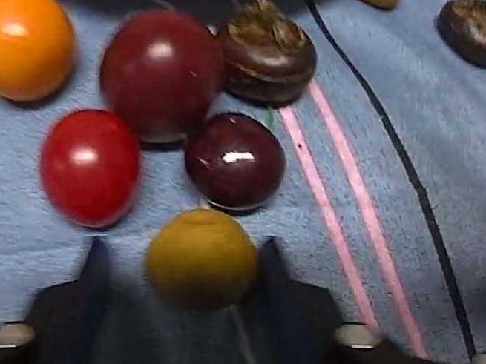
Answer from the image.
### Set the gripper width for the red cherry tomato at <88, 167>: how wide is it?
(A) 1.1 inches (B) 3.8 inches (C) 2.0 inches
A

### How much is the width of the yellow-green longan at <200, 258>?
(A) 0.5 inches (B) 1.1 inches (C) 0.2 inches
B

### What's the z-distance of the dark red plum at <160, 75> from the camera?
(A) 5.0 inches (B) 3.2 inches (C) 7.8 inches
A

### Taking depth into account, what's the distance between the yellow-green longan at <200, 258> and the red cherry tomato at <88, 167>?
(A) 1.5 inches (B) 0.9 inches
A

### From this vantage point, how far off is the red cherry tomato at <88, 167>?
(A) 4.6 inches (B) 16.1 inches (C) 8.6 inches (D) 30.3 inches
A

